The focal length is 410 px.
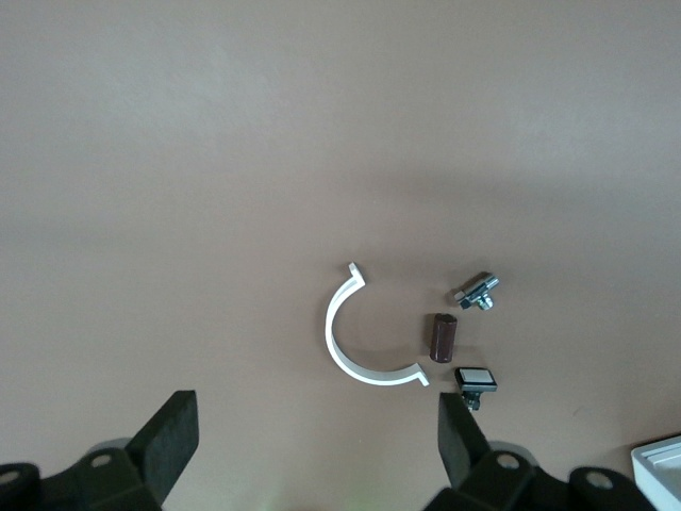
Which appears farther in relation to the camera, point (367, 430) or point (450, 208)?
point (367, 430)

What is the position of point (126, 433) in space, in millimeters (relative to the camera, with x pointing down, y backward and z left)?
(255, -600, 320)

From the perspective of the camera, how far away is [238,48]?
1.501 feet

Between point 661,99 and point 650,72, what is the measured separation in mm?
35

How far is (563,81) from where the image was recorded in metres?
0.477

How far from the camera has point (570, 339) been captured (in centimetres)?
57.6

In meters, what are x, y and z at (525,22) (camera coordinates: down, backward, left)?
(-0.266, -0.458, -0.203)

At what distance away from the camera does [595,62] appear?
1.549 ft

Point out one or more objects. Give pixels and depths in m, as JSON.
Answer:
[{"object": "white curved clip", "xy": [343, 361], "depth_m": 0.557}]

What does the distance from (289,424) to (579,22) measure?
63.0cm

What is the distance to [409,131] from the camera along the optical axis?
48.9 centimetres

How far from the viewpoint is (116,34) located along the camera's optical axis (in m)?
0.450

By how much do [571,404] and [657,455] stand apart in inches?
5.81

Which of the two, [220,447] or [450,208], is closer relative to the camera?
[450,208]

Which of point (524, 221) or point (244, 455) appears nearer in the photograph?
point (524, 221)

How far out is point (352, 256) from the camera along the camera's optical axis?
1.744ft

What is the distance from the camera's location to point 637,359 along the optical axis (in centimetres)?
58.8

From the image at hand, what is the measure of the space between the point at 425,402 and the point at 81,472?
0.551 m
